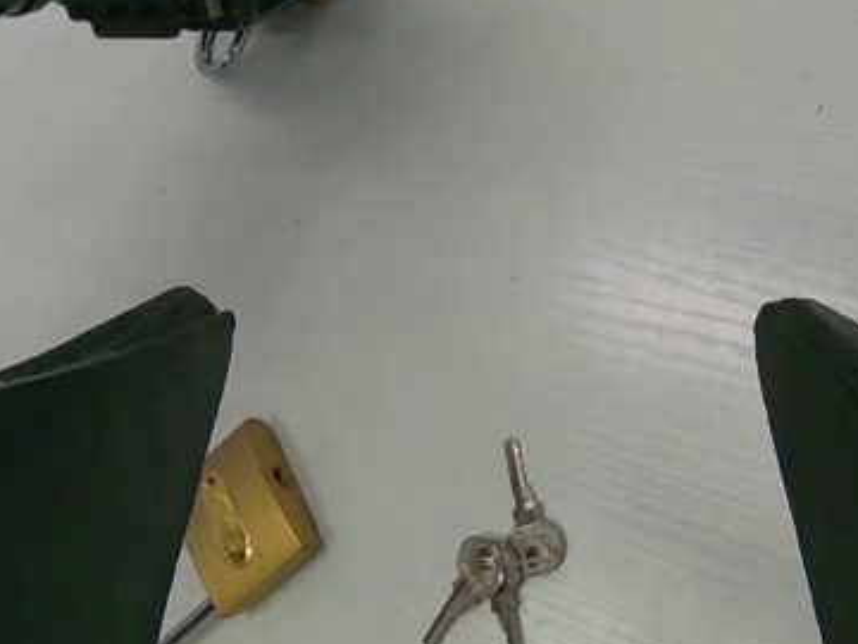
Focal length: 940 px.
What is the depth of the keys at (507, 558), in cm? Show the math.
Physical size: about 3.0 cm
Edge pixels: (463, 541), (548, 574)
Size in the image = sqrt((548 - 463)^2 + (574 - 541)^2) = 91 px
Distance = focal length * physical size / size in the image = 940 * 3.0 / 91 = 31.0 cm
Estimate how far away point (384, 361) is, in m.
0.35
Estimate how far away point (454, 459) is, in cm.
32.3
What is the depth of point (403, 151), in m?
0.37
